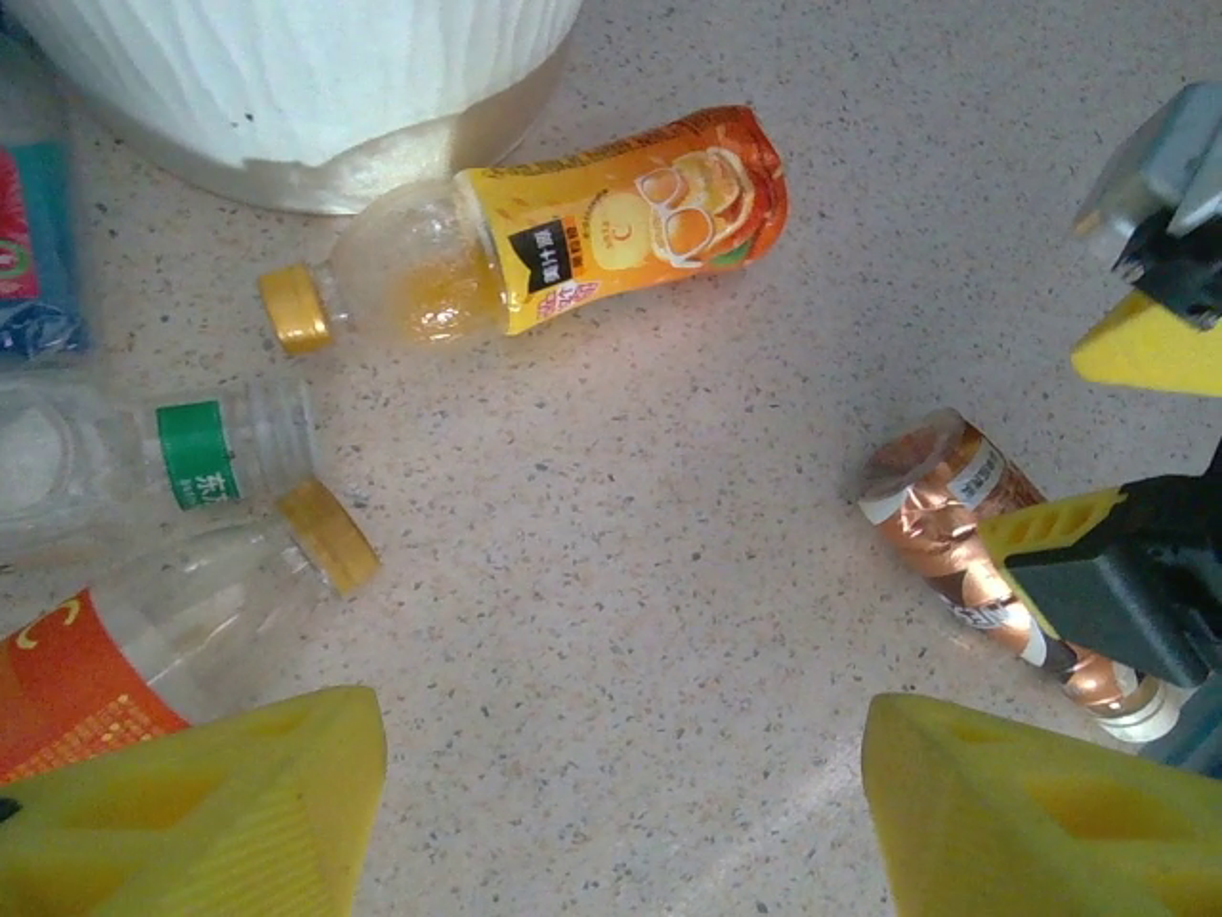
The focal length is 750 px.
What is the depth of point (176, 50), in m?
0.21
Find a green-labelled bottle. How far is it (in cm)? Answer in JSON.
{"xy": [193, 449], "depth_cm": 23.8}
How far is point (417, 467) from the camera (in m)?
0.29
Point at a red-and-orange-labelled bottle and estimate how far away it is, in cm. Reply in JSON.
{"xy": [96, 669], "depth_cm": 20.5}
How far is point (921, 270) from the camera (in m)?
0.37
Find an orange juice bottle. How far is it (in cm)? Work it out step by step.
Pixel: (611, 218)
Opposite edges: (267, 308), (781, 178)
Apparent size = √((781 − 267)² + (308 − 178)²) = 530 px
Real size ≈ 19.8 cm
Distance = focal length × real size / apparent size = 750 × 19.8 / 530 = 28.0 cm
